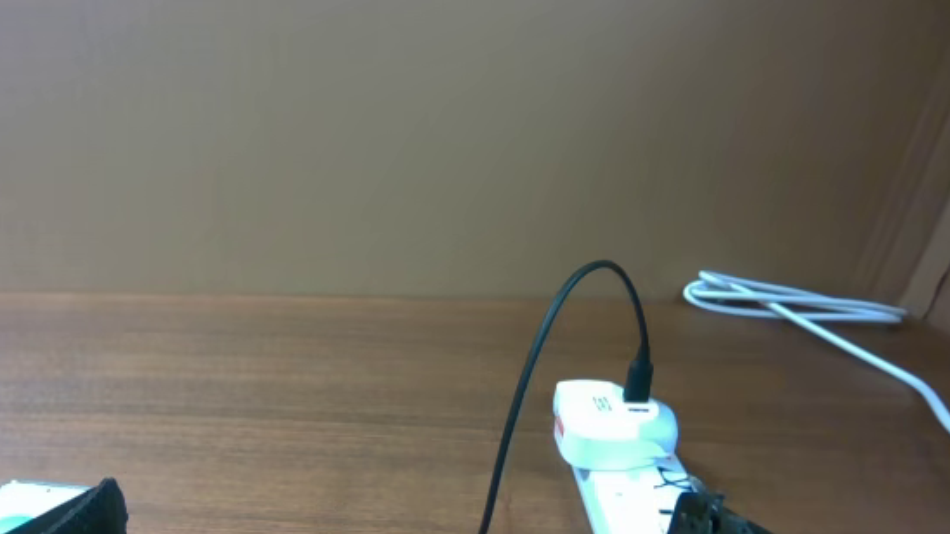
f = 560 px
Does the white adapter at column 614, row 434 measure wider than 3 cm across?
Yes
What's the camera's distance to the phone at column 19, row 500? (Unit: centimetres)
Somewhere near 34.6 cm.
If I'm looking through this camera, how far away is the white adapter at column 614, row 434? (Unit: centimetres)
33.7 cm from the camera.
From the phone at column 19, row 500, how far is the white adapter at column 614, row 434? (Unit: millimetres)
roughly 367 mm
